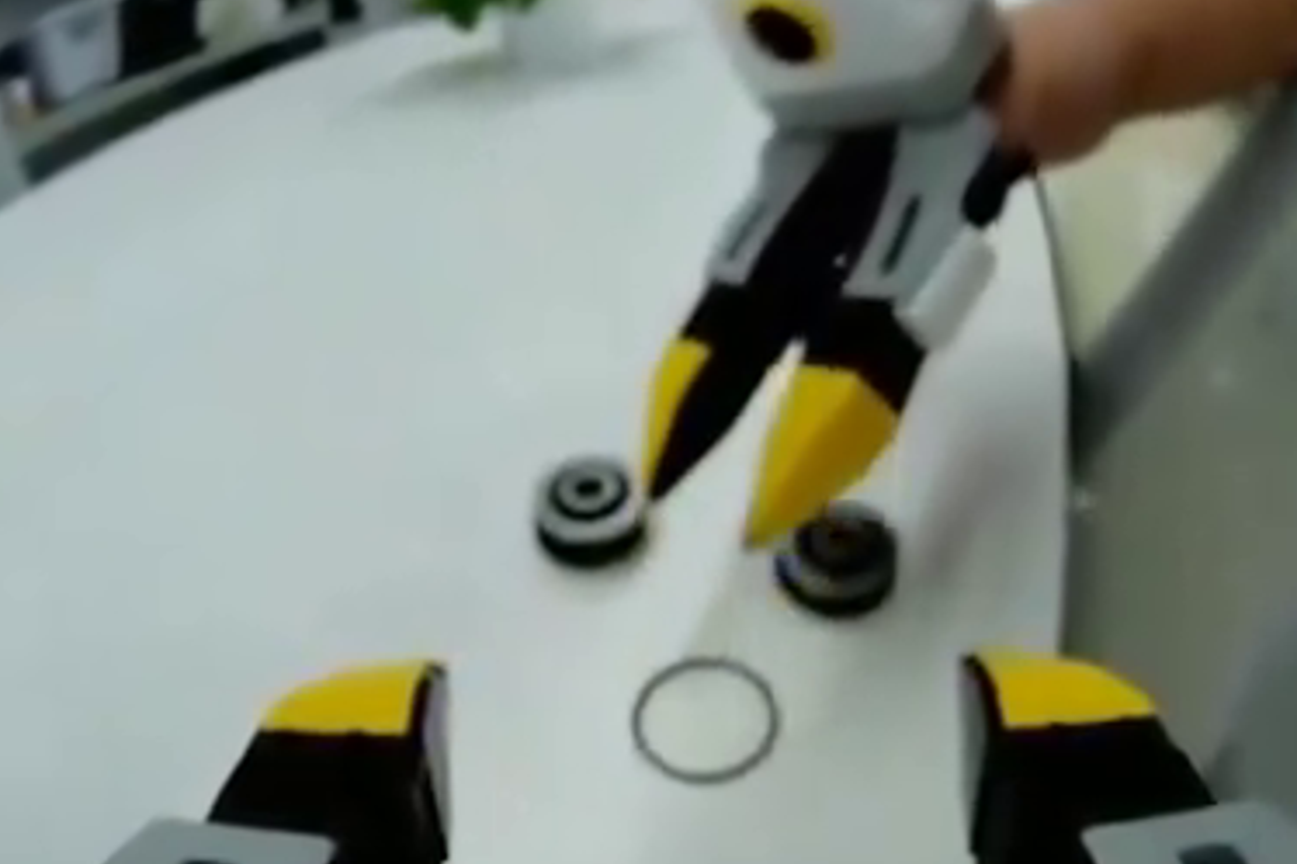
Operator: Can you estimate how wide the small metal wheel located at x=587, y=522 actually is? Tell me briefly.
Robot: The small metal wheel located at x=587, y=522 has a width of 3.8 centimeters.
